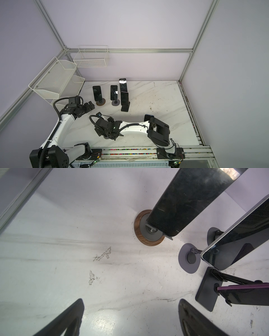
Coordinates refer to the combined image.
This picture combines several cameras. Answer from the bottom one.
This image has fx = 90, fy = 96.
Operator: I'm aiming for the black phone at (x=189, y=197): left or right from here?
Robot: Pretty sure it's right.
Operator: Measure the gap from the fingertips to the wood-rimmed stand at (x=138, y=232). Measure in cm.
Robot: About 17.7 cm.
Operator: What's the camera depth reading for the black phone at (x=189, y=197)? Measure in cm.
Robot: I'd estimate 14.8 cm.
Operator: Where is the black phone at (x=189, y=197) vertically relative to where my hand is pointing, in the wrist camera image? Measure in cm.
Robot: Move 9.1 cm up.
